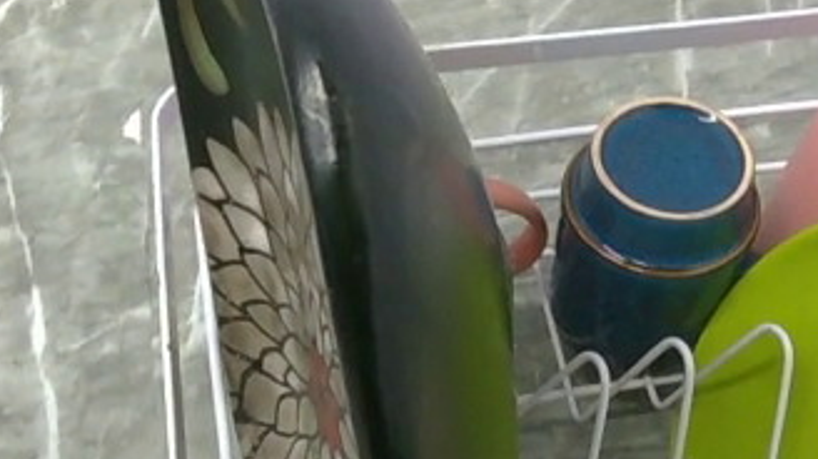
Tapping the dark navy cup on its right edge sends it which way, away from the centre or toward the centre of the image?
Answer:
Toward the centre.
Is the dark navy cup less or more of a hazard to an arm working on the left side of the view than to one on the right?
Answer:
Less.
